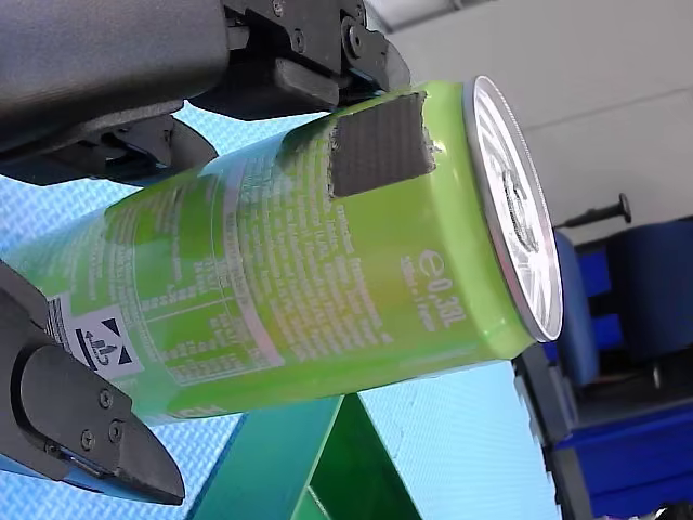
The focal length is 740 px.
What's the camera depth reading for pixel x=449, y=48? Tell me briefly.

It's about 2.31 m away.

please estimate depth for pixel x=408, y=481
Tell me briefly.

It's roughly 0.40 m from the lens.

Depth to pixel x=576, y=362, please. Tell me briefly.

Its depth is about 1.97 m.

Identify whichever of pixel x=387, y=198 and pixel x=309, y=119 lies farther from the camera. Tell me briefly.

Pixel x=309, y=119.

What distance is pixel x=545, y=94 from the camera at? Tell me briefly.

It's about 2.26 m away.

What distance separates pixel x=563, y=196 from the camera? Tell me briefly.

The camera is 2.41 m from pixel x=563, y=196.

